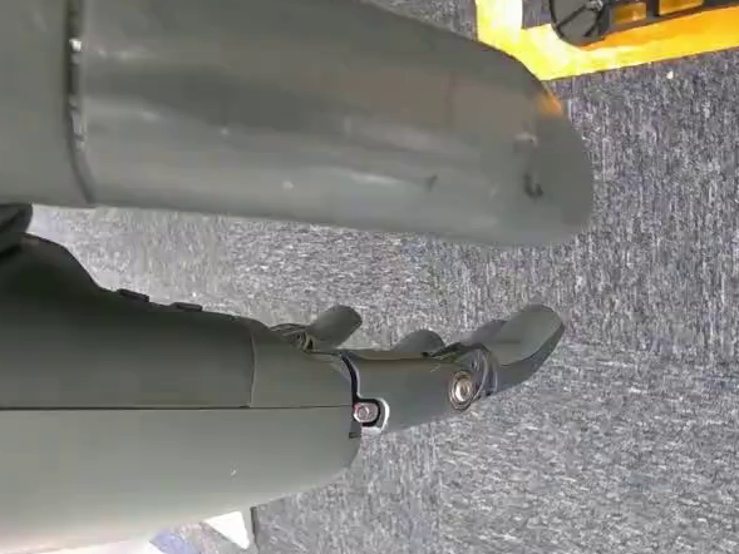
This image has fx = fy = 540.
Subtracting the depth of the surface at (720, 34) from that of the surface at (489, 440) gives 30.0 cm.
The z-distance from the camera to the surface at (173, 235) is 132.5 cm.
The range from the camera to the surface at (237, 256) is 115.7 cm.
